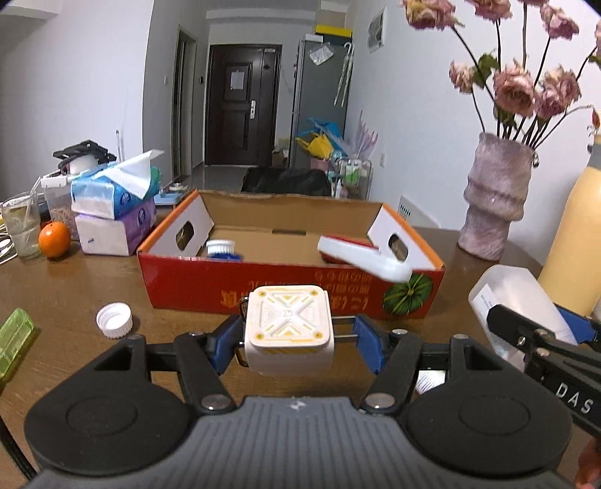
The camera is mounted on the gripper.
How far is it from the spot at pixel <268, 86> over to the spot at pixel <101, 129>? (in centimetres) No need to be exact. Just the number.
277

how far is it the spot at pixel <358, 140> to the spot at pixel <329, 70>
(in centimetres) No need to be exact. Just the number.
91

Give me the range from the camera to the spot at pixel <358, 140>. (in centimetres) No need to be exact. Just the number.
224

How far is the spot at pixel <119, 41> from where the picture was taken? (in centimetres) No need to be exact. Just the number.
164

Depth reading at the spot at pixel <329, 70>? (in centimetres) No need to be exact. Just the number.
242

